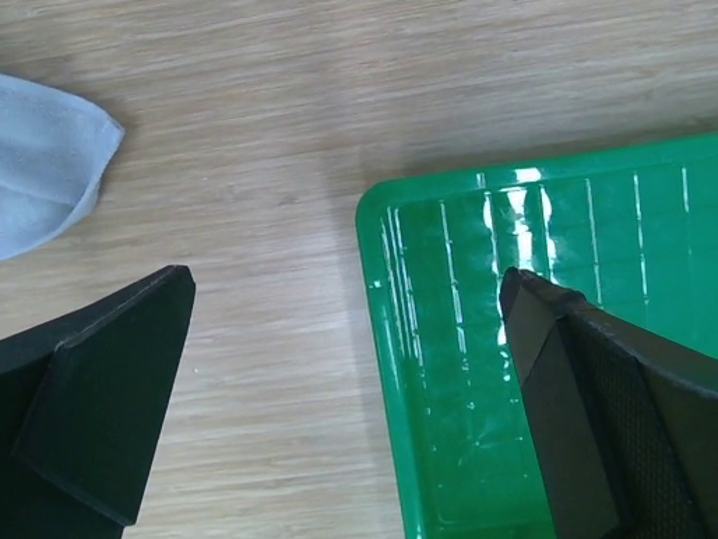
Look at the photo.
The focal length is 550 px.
Question: Would lining up on the green tray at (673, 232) mean heading right?
Answer: Yes

Question: Would lining up on the light grey towel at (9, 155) mean heading right?
Answer: No

Question: How far forward of the tool tip is the light grey towel, along the tool axis, in m?
Answer: 0.145 meters

Question: What forward distance along the approach axis separates the fingertips from the green tray, in m?
Answer: 0.114 meters

